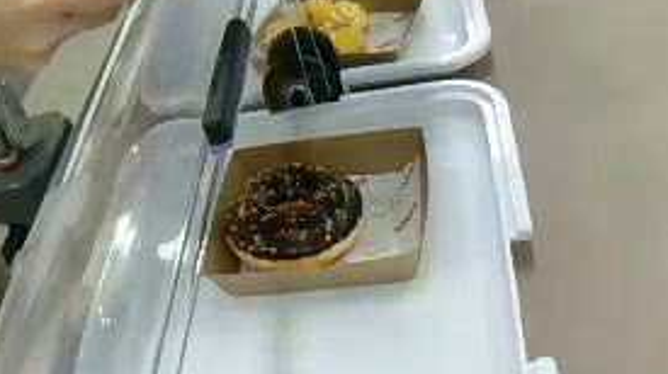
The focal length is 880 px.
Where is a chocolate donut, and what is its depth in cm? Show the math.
Pixel: (297, 212)
Endpoints: (227, 216), (360, 216)
Size in pixels = 360 - 227 = 133 px
True size ≈ 9.1 cm
Distance = focal length × true size / size in pixels = 880 × 9.1 / 133 = 60.2 cm
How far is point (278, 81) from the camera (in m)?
0.668
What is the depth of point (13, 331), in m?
0.351
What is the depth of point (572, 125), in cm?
62.0
